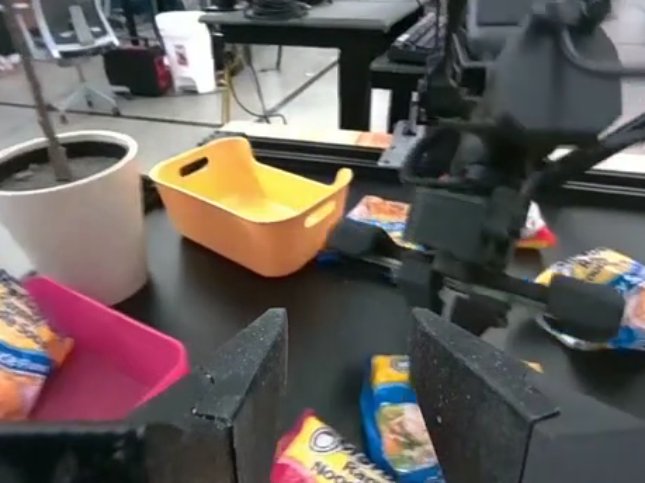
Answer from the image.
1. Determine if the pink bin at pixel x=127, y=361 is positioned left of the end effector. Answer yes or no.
Yes.
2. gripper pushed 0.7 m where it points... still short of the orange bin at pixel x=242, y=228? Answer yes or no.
No.
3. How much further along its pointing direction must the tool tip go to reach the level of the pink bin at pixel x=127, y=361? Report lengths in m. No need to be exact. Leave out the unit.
0.21
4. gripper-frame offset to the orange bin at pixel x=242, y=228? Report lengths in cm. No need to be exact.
7 to the left, 7 down, 32 forward
